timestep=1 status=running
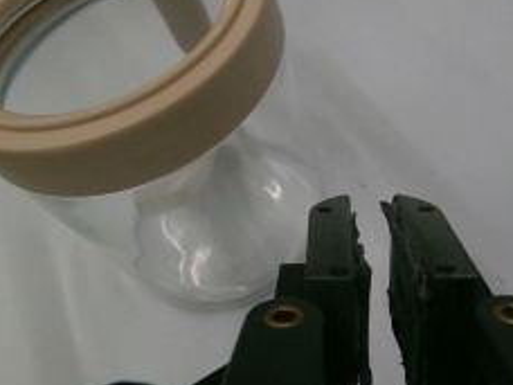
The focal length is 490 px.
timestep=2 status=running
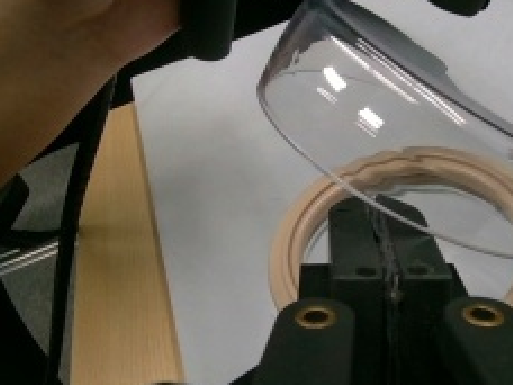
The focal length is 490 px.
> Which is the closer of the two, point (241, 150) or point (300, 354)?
point (300, 354)
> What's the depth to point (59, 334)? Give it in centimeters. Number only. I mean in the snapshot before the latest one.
18.4
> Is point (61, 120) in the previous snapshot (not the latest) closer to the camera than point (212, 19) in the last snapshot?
Yes.
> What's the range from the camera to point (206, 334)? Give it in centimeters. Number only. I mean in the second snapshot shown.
24.1
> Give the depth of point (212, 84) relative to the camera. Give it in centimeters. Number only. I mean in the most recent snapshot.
40.7
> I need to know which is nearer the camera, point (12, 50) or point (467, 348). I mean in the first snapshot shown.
point (467, 348)
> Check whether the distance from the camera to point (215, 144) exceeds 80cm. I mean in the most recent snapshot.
No.
